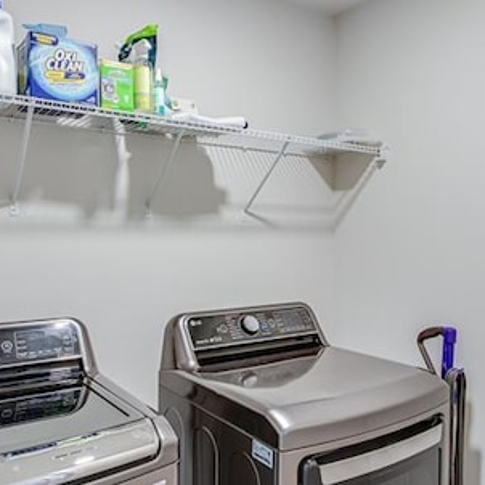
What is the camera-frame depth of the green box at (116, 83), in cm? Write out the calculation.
Edge pixels: (116, 61), (117, 112)
Actual size parallel to the image plane ≈ 15.2 cm
Size in pixels = sqrt((117 - 116)^2 + (112 - 61)^2) = 51 px
Focal length ≈ 510 px
Distance from the camera = focal length * actual size / size in pixels = 510 * 15.2 / 51 = 152.0 cm
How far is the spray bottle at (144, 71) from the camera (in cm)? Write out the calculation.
Edge pixels: (141, 39), (146, 113)
Actual size parallel to the image plane ≈ 22.7 cm
Size in pixels = sqrt((146 - 141)^2 + (113 - 39)^2) = 74 px
Distance from the camera = focal length * actual size / size in pixels = 510 * 22.7 / 74 = 156.4 cm
